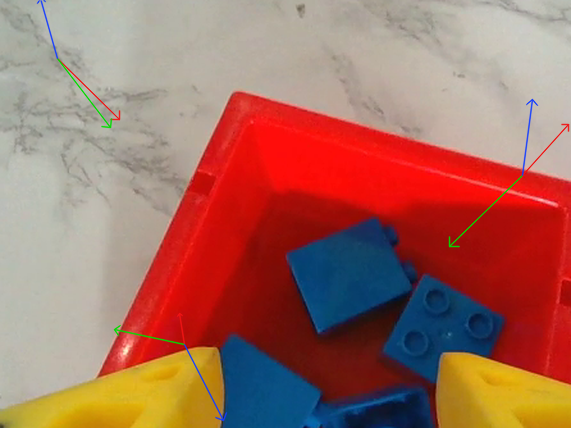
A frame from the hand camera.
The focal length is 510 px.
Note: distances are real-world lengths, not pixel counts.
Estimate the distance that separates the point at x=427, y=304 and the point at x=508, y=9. approximately 18.8 centimetres
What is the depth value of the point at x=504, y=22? approximately 26.0 centimetres
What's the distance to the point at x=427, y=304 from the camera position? approximately 16.9 centimetres
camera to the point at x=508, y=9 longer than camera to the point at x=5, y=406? yes
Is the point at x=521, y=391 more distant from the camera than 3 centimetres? yes
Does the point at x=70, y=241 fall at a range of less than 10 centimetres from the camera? no
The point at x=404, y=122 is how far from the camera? approximately 24.5 centimetres
